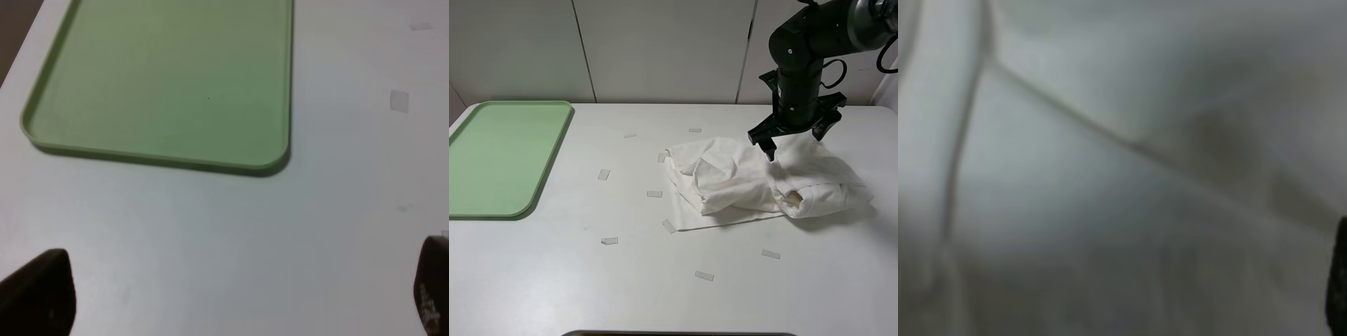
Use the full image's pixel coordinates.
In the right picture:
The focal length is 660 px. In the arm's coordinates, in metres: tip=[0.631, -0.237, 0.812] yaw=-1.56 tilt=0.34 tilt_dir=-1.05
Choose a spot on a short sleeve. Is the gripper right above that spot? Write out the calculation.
Short sleeve: pixel (1066, 58)
Going straight down, the gripper lands at: (1020, 198)
Gap right in the image ≈ 0.014 m
Gap up in the image ≈ 0.032 m
Image right, in the arm's axes = (cos(yaw), sin(yaw)) = (cos(-1.56), sin(-1.56)) = (0.011, -1.000)
Image up, in the arm's axes = (-sin(yaw), cos(yaw)) = (1.000, 0.011)
Move = gap right × image right + gap up × image up = 0.014 × (0.011, -1.000) + 0.032 × (1.000, 0.011) = (0.032, -0.014) m
Target = tip + move = (0.631, -0.237) + (0.032, -0.014) = (0.663, -0.251) m
Distance to move = √(0.032² + (-0.014)²) = 0.035 m
Lined up (within 0.02 m)? 0.035 ≥ 0.02, so no
